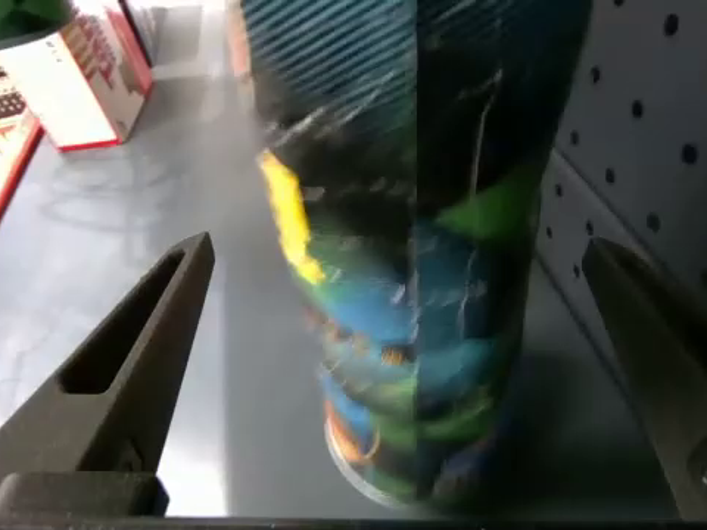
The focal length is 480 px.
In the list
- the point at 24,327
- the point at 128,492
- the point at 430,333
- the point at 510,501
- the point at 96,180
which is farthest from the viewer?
the point at 96,180

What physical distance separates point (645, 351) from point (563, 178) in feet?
0.423

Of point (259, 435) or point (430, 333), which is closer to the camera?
point (430, 333)

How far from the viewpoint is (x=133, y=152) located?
324 millimetres

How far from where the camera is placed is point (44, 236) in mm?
273

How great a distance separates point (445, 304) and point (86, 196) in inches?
11.01

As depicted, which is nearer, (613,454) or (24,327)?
(613,454)

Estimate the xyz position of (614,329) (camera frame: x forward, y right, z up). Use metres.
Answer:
(0.105, 0.058, -0.014)

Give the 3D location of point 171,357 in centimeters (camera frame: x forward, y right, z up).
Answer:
(9.8, -3.6, -1.8)

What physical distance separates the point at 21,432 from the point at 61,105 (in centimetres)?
30.1

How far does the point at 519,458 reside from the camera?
174 mm

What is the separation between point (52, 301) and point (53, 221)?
65 millimetres

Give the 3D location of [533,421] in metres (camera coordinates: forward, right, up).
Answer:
(0.183, 0.069, -0.060)

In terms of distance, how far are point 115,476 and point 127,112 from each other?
33.8cm

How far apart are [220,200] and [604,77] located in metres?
0.202

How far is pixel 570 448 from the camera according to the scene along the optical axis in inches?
6.84

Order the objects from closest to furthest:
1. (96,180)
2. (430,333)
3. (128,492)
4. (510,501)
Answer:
(128,492), (430,333), (510,501), (96,180)

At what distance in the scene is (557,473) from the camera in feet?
0.555

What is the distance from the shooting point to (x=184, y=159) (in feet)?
1.027

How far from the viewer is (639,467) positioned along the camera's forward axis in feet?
0.544

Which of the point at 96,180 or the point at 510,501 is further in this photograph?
the point at 96,180

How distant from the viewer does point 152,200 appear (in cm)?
28.7

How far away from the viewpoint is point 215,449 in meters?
0.182
